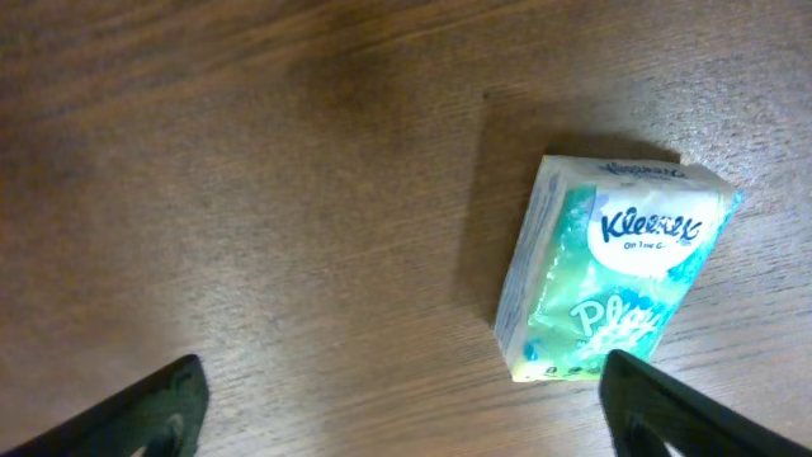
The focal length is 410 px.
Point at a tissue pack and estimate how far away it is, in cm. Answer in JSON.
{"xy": [627, 217], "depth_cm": 11.0}
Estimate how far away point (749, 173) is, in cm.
13.9
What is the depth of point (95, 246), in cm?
13.2
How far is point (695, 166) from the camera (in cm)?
13.1
